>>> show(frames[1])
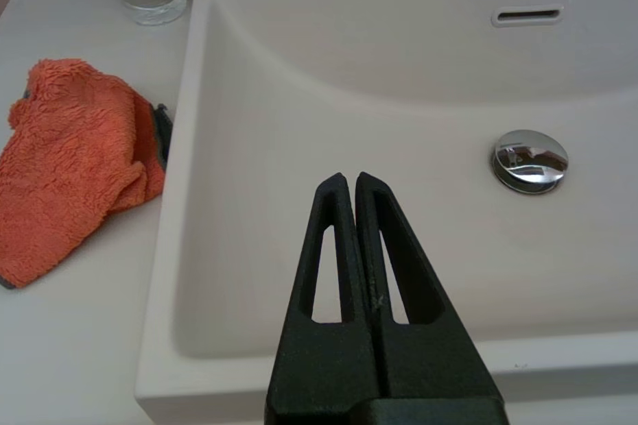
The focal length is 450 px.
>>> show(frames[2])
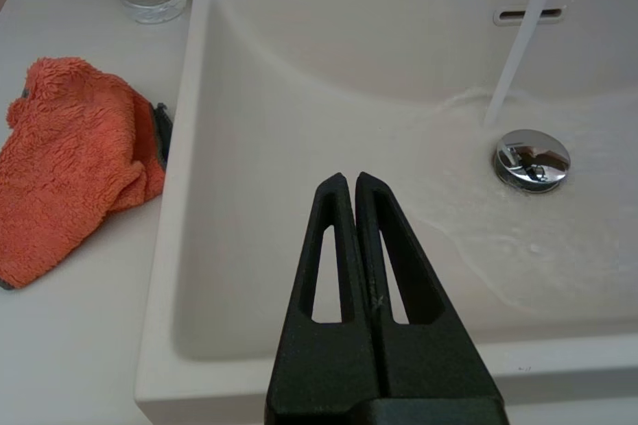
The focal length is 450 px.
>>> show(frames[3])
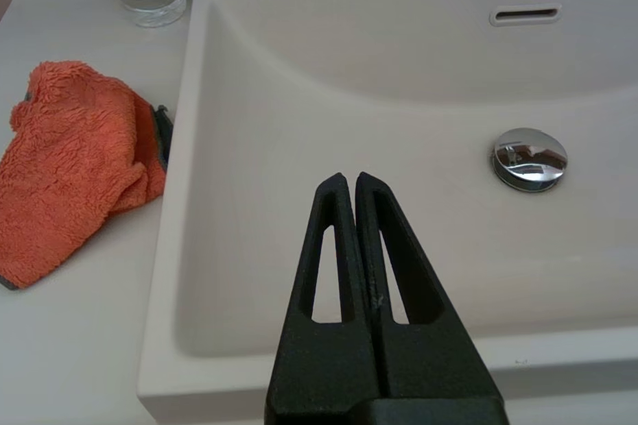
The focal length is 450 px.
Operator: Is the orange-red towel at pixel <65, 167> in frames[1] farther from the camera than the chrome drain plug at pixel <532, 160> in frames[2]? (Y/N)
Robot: N
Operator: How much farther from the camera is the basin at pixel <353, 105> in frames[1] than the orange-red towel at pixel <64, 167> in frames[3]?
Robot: 165 millimetres
